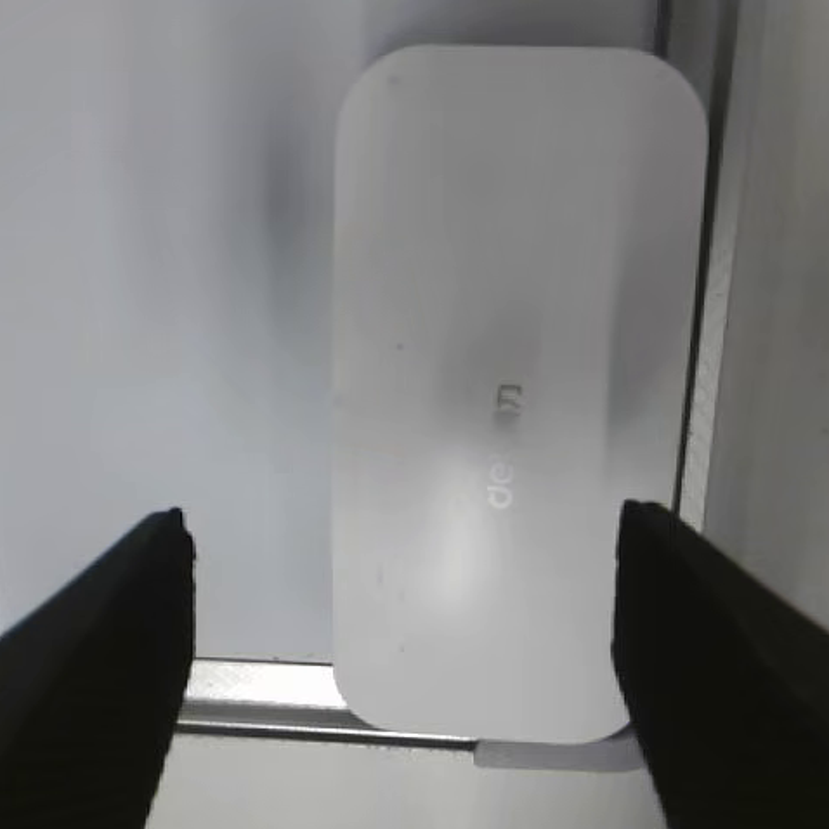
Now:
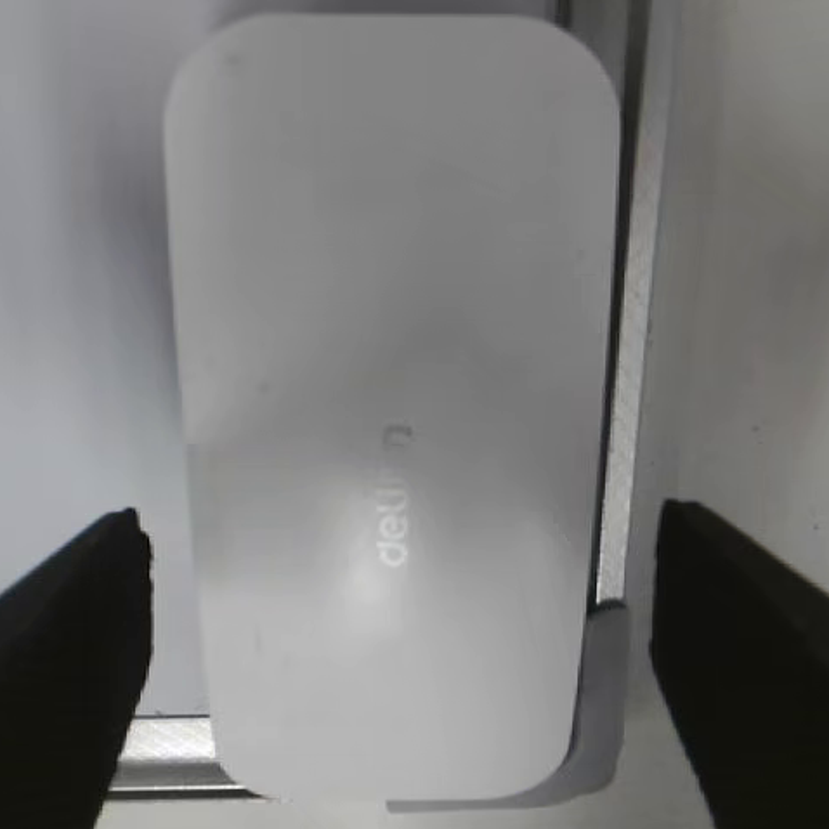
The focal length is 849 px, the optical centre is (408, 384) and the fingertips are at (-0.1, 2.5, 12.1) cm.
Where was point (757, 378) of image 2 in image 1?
[827, 380]
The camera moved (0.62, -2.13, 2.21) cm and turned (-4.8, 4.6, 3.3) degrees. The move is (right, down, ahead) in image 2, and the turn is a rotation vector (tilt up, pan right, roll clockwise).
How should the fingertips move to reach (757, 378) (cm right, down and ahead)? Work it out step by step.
In image 1: (827, 380)
Lens distortion: small
Without the rotation = (827, 380) rotated by (4.8, -4.6, -3.3) degrees = (744, 289)
Parallax in y = 289 - 378 = -89 px
Pixels from centre = 289 - 384 = -95 px
Depth = (focal length * move down - pixels from centre * move ahead) / parallax = (849 * (-2.13) - (-95) * 2.21) / (-89) = (-1808.37 - (-209.95)) / (-89) = -1598.42 / (-89) = 18.0 cm
Right of the camera = (x - centre x) * depth / focal length = (757 - 408) * 18.0 / 849 = 7.4 cm
Down from the camera = (y - centre y) * depth / focal length = (378 - 384) * 18.0 / 849 = -0.1 cm
Offset = (right, down, depth) - fingertips = (7.4, -0.1, 18.0) - (-0.1, 2.5, 12.1) = (7.5, -2.6, 5.9) cm
Would the fingertips close on that exact spot? no
